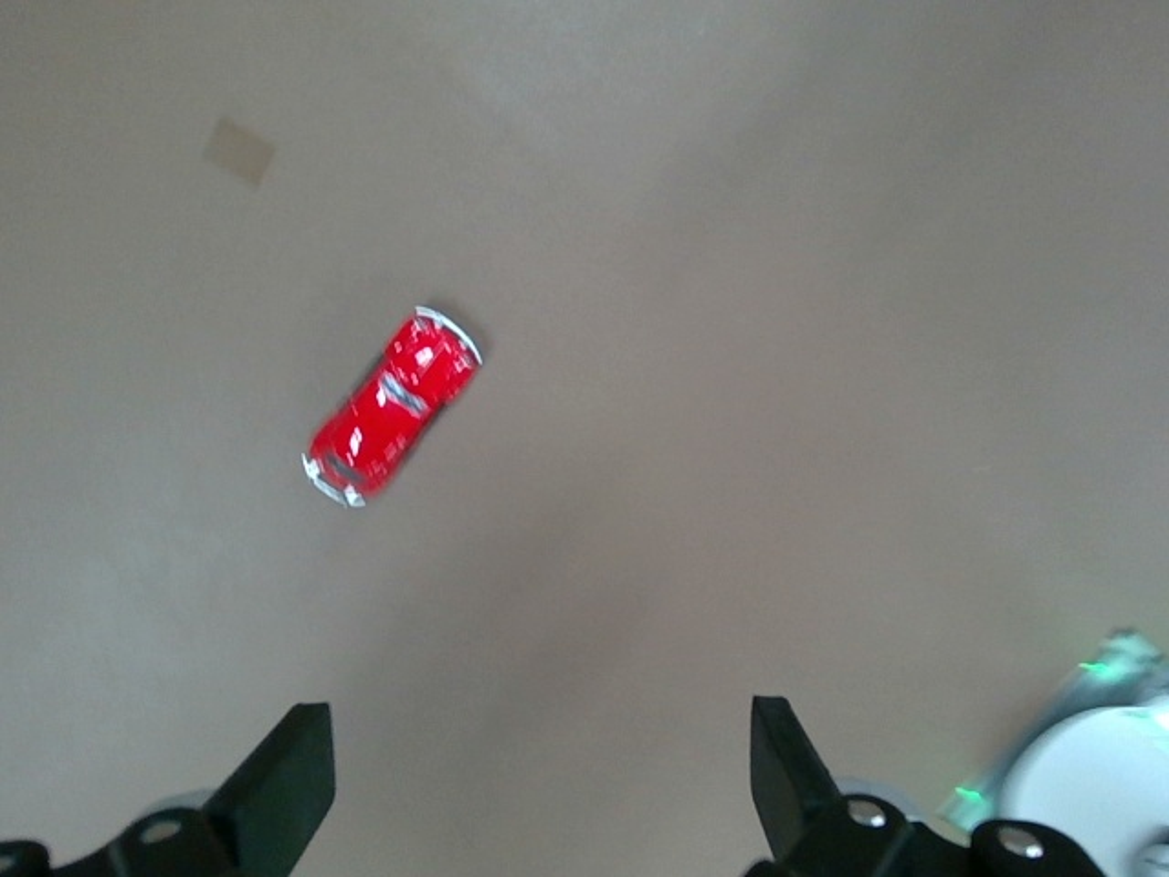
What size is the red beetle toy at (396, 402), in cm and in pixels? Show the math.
Actual size ≈ 12.2 cm
Edges: (327, 492), (457, 325)
Apparent size = √((457 − 327)² + (492 − 325)²) = 212 px
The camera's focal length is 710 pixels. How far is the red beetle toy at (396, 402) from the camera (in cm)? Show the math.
Depth = focal length × actual size / apparent size = 710 × 12.2 / 212 = 40.9 cm
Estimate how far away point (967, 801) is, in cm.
53.1
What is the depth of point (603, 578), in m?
0.44
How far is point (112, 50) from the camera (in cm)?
33.4
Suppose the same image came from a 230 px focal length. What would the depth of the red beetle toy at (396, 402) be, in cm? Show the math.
Depth = focal length × actual size / apparent size = 230 × 12.2 / 212 = 13.2 cm
